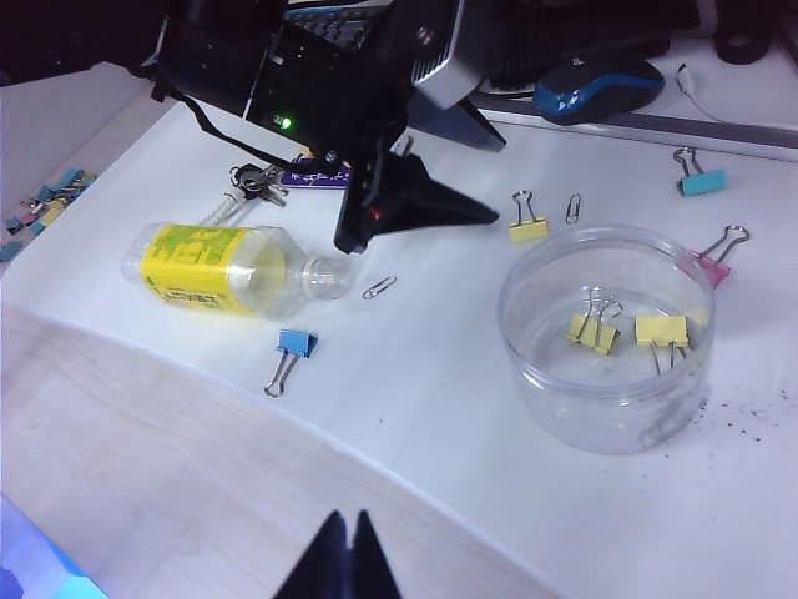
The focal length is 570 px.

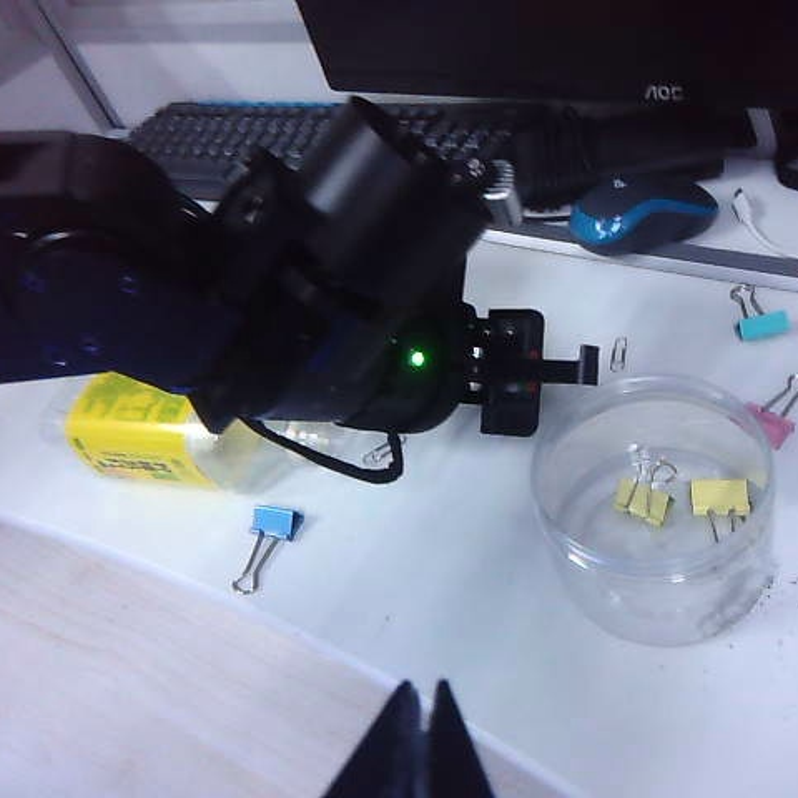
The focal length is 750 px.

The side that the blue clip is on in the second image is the left.
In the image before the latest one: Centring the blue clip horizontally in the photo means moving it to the left.
